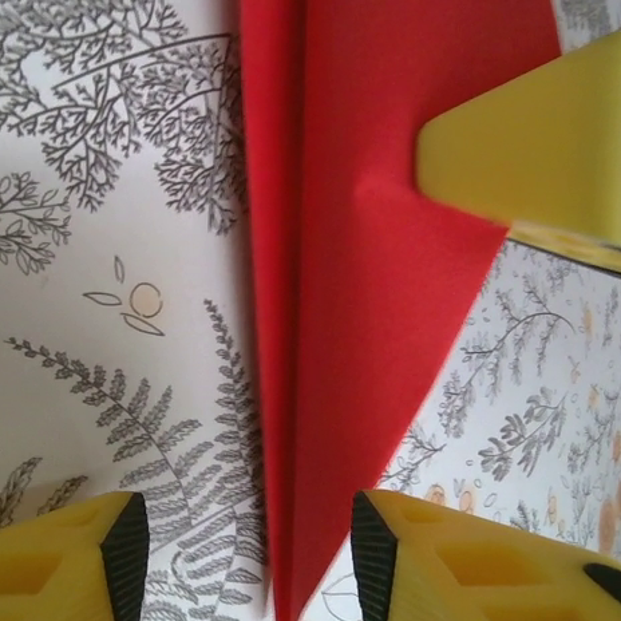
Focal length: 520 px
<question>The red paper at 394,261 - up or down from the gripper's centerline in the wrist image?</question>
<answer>up</answer>
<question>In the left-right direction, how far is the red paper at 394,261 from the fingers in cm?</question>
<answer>3.0 centimetres right</answer>
